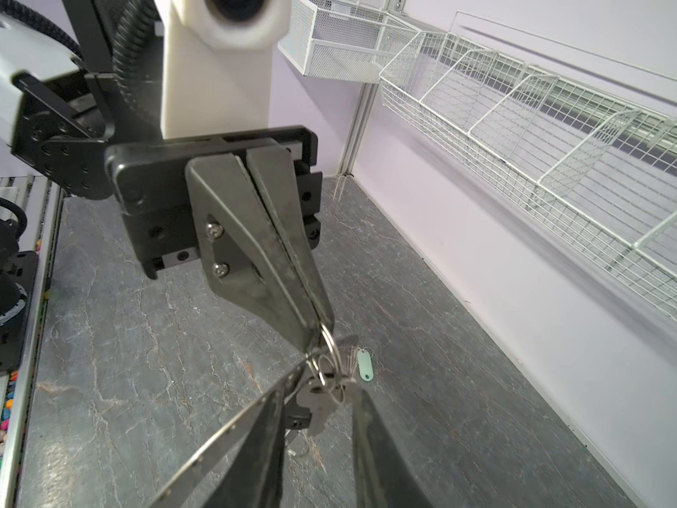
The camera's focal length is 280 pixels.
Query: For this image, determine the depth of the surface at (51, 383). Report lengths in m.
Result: roughly 0.332 meters
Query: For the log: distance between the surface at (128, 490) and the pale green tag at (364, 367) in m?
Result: roughly 0.328 meters
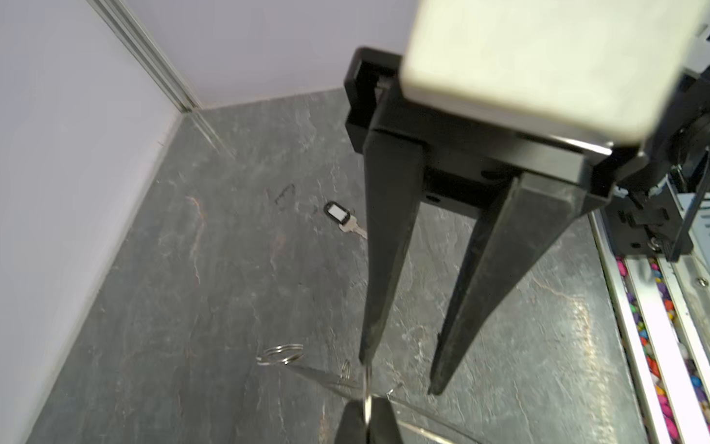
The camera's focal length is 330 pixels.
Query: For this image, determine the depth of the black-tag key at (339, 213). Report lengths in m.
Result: roughly 0.486 meters
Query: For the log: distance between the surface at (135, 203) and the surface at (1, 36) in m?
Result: roughly 0.270 meters
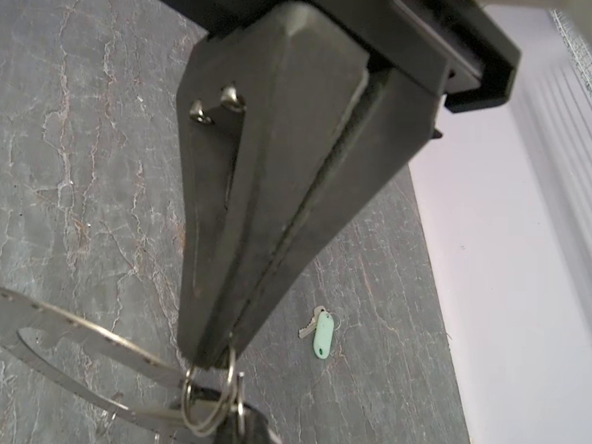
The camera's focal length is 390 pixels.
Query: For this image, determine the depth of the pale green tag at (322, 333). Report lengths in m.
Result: roughly 0.424 meters
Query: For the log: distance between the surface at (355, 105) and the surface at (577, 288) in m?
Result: roughly 0.601 meters
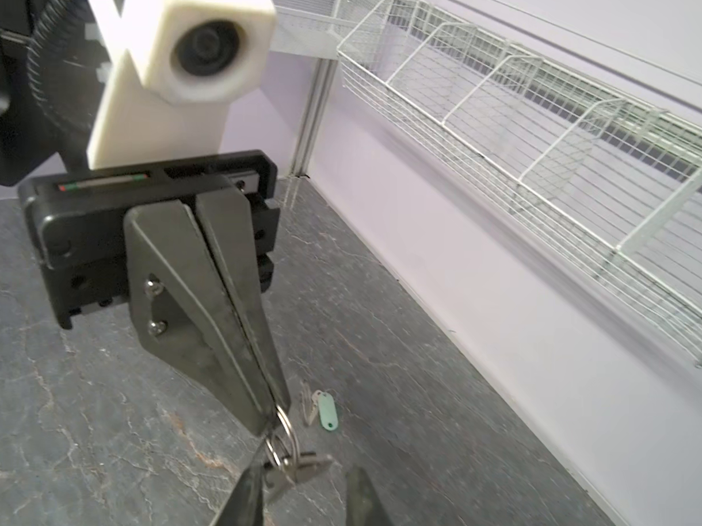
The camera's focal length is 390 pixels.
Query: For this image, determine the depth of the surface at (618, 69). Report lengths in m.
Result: roughly 0.488 meters
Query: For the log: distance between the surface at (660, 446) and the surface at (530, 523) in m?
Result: roughly 0.184 meters
